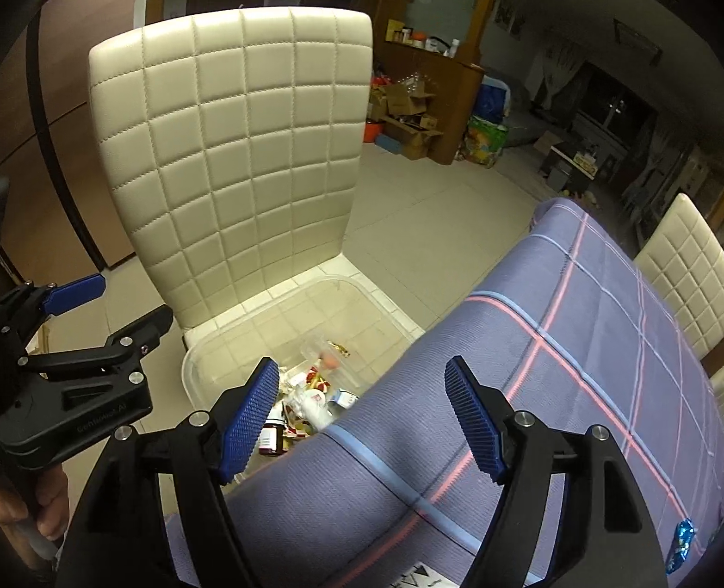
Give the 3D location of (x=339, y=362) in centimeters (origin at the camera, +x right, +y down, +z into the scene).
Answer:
(-3.7, 11.4, 46.1)

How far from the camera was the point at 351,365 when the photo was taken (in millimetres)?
466

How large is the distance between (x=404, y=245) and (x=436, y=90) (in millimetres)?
1345

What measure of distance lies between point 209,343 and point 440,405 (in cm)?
27.0

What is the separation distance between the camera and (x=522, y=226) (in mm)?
1768

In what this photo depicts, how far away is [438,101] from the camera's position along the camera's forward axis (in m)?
1.728

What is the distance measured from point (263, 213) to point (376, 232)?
1.049 metres

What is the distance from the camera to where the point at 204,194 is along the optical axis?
31.8cm

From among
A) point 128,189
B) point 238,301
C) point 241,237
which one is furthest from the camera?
point 238,301

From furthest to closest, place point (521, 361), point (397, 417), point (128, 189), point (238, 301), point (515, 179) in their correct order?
point (515, 179) > point (238, 301) > point (128, 189) > point (521, 361) > point (397, 417)

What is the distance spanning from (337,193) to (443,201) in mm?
1430

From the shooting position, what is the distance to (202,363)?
0.993 ft

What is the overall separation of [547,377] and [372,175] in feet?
5.856

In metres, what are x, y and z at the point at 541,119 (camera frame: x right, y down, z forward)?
(3.225, -3.132, 3.664)

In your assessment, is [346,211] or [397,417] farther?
[346,211]

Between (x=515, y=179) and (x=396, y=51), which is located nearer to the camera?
(x=396, y=51)

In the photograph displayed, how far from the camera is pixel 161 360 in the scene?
828mm

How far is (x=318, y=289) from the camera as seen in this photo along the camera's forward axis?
0.389 m

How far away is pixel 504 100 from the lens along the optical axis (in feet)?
6.127

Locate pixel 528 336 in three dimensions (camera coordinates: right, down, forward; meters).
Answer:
(0.137, 0.035, 0.206)

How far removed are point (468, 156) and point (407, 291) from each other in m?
1.719

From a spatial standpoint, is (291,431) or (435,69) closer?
(291,431)

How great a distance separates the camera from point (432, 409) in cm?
16.0
